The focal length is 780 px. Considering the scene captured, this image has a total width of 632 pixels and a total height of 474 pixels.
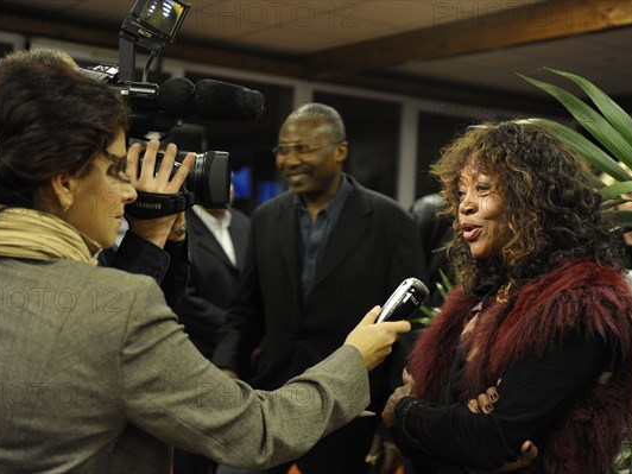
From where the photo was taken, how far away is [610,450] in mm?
1477

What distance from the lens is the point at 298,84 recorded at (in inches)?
274

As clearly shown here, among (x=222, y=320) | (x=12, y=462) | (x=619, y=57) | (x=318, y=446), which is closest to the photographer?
(x=12, y=462)

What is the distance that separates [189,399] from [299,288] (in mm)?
1537

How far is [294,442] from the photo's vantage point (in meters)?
1.16

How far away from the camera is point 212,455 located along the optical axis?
3.58ft

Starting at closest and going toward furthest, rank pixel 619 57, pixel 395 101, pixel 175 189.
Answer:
pixel 175 189, pixel 619 57, pixel 395 101

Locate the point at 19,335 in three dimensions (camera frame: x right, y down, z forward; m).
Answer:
(-0.40, 0.13, 1.05)

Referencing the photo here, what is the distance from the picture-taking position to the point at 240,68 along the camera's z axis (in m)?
6.41

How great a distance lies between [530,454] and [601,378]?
0.67ft

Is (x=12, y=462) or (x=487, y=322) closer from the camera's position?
(x=12, y=462)

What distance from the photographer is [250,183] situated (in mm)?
7075

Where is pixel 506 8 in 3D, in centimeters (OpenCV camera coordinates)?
(122, -146, 496)

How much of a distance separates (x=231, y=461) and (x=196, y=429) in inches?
2.9

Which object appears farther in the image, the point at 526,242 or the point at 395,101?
the point at 395,101

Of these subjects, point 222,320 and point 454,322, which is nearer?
point 454,322

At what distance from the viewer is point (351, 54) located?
6212 millimetres

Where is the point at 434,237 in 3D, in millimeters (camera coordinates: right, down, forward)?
(489, 0, 3217)

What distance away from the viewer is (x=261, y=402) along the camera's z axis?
1.17 m

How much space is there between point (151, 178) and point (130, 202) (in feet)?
0.30

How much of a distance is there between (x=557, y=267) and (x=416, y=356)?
0.40 m

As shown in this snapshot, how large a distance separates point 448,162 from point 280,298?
998 millimetres

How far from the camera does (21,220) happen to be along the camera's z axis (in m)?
1.08
